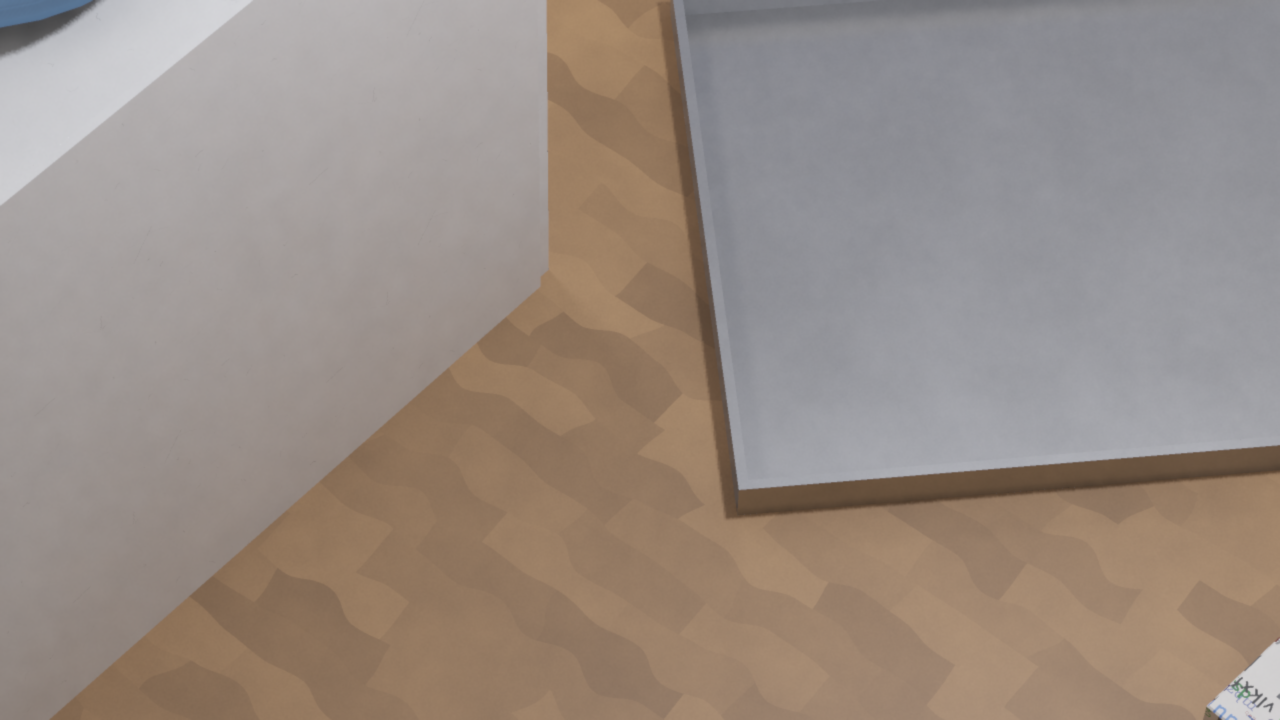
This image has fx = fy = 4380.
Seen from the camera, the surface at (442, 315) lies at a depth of 1.88 metres.
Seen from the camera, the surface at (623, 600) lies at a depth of 1.85 metres.
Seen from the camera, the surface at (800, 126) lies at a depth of 1.98 metres.
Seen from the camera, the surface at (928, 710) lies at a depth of 1.83 metres.
